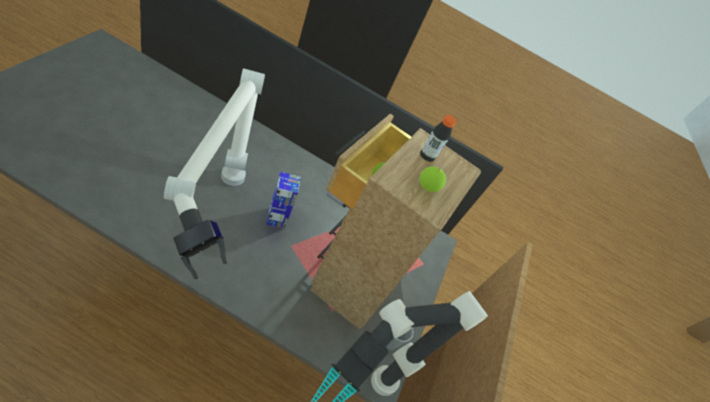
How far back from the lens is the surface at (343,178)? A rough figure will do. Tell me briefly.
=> Depth: 4 ft.
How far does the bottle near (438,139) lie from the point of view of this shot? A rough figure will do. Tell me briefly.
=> 4 ft or so.
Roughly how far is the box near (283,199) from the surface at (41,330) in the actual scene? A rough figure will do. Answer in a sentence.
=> My estimate is 4 ft.
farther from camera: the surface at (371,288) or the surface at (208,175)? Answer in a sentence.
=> It's the surface at (208,175).
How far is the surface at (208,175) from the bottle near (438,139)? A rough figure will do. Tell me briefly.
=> About 3 ft.
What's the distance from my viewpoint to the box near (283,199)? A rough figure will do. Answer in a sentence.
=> It's roughly 5 ft from the lens.
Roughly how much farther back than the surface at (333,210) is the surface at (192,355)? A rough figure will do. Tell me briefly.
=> 1 ft farther.
